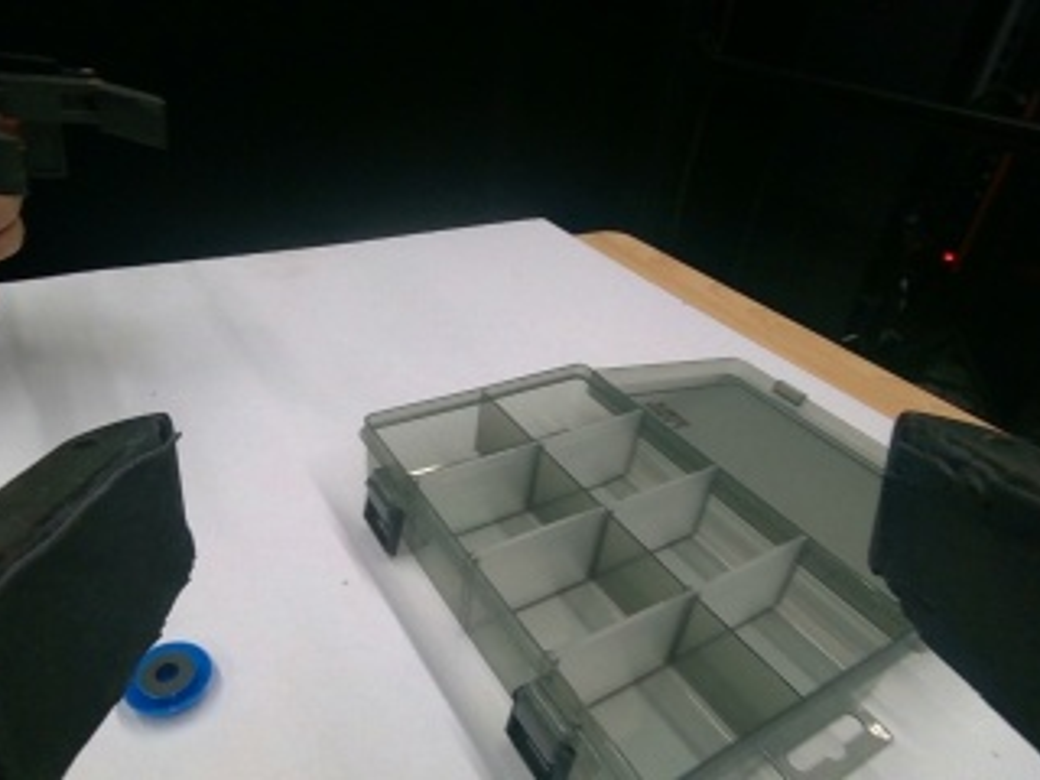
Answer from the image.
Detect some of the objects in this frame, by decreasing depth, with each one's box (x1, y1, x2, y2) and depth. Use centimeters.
- gray plastic compartment box: [361, 361, 913, 780]; 26.3 cm
- blue round disc: [124, 644, 214, 718]; 24.6 cm

